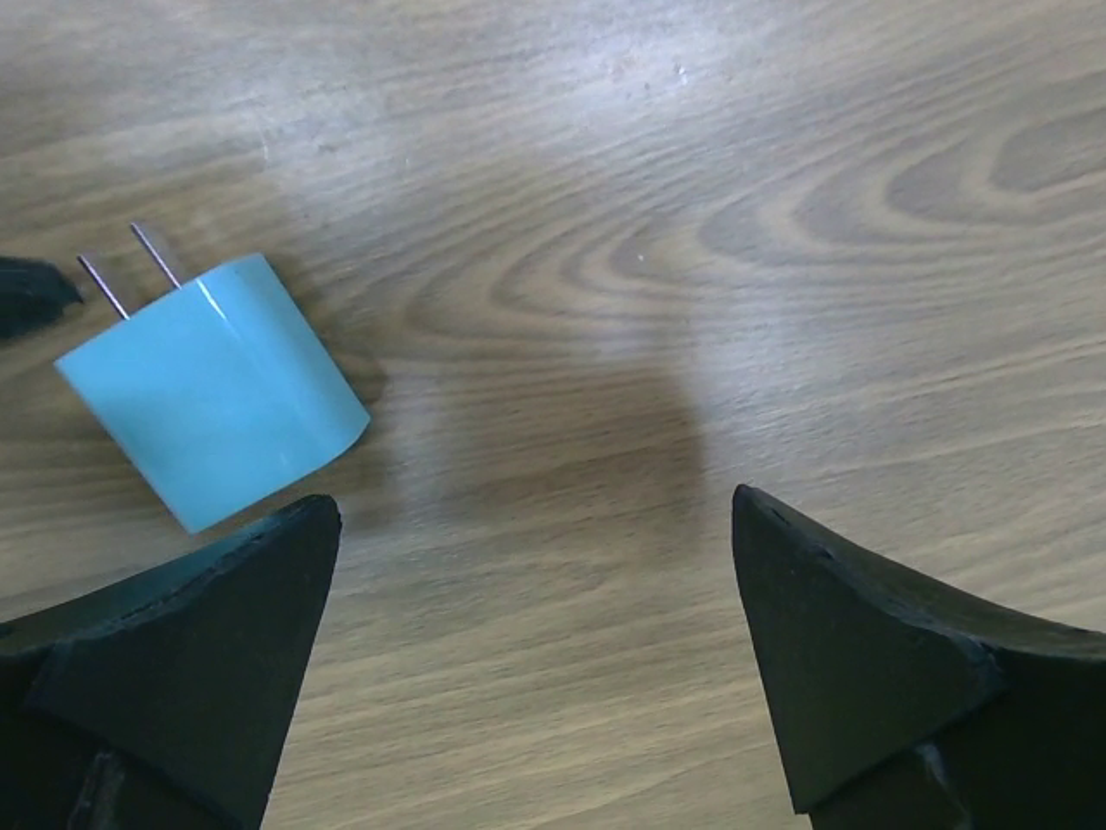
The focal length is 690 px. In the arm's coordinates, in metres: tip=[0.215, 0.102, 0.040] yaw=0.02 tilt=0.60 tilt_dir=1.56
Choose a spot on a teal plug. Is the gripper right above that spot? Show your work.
Teal plug: at (216, 388)
Where the gripper would land: (533, 478)
Gap right in the picture: about -0.059 m
Gap up in the picture: about 0.030 m
Picture right, in the arm's axes = (cos(yaw), sin(yaw)) = (cos(0.02), sin(0.02)) = (1.000, 0.020)
Picture up, in the arm's axes = (-sin(yaw), cos(yaw)) = (-0.020, 1.000)
Move = gap right * picture right + gap up * picture up = -0.059 * (1.000, 0.020) + 0.030 * (-0.020, 1.000) = (-0.060, 0.029) m
Target = tip + move = (0.215, 0.102) + (-0.060, 0.029) = (0.155, 0.131) m
Distance to move = sqrt((-0.060)^2 + 0.029^2) = 0.067 m
Lined up (within 0.02 m)? 0.067 >= 0.02, so no
